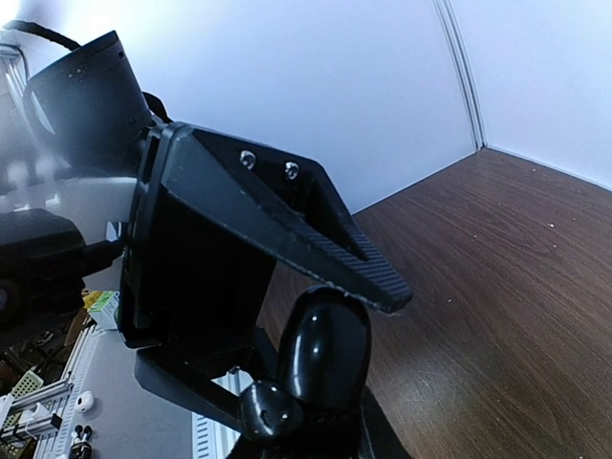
nearer of the point at (x=478, y=131) and the point at (x=119, y=131) - The point at (x=119, y=131).
spatial distance the point at (x=250, y=321) to the point at (x=119, y=131) - 0.119 metres.
the point at (x=232, y=59) camera depth - 0.600 metres.
the point at (x=250, y=321) z-depth - 0.158 metres.
nearer the camera, the point at (x=205, y=388) or the point at (x=382, y=309) - The point at (x=382, y=309).
range to the point at (x=125, y=86) - 0.137 metres.
the point at (x=478, y=131) to the point at (x=232, y=59) straight line - 0.668 metres.
